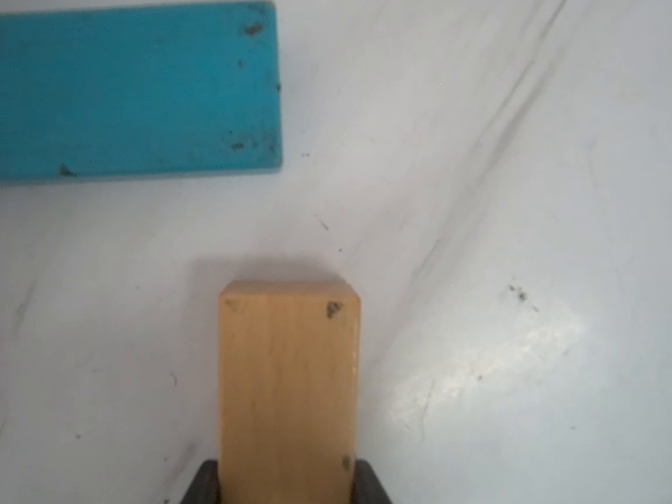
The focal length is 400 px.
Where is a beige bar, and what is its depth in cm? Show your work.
Position in the image: (265, 463)
Endpoints: (220, 452), (354, 453)
Apparent span = √((354 − 220)² + (453 − 452)²) = 134 px
True span ≈ 2.6 cm
Distance = focal length × true span / apparent span = 400 × 2.6 / 134 = 7.8 cm
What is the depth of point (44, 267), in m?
0.09
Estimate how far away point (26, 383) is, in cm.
9.6
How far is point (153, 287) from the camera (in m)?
0.09
